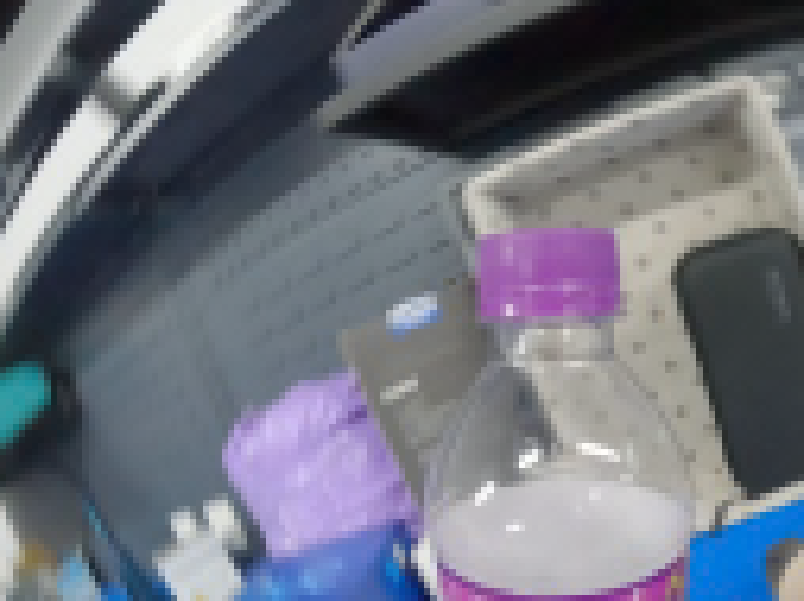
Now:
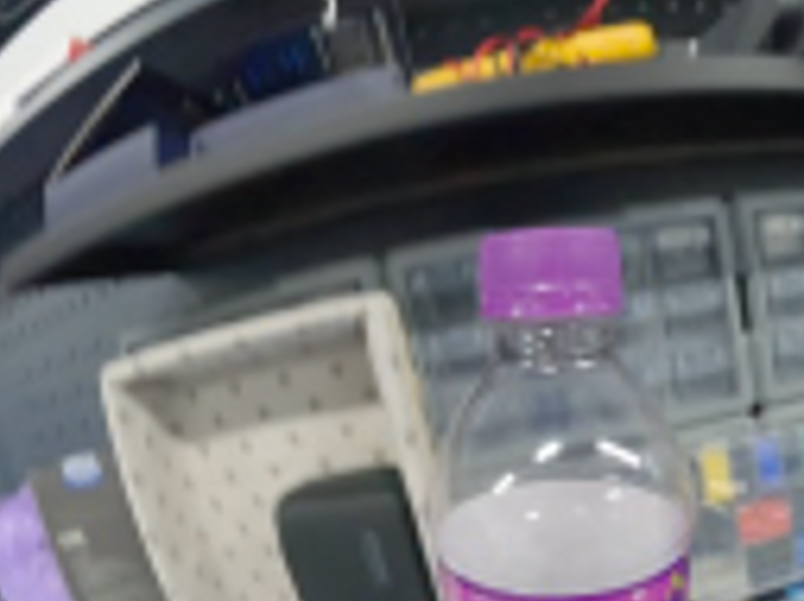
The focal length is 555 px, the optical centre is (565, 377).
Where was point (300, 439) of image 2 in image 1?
[666, 227]
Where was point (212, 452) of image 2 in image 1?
hidden
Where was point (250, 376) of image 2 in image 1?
[607, 181]
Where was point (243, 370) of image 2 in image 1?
[600, 176]
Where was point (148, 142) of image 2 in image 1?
out of view
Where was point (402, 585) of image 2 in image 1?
[800, 321]
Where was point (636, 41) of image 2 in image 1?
out of view
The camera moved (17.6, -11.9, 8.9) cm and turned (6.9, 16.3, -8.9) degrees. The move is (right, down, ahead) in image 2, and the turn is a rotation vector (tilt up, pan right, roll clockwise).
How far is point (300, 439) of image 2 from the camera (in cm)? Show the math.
Match in image 1: (666, 227)
Lens distortion: too large to triangulate
Depth by eye: about 40.3 cm
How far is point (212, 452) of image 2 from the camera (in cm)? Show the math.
Match in image 1: hidden, so can't triangulate
Depth by eye: about 39.7 cm
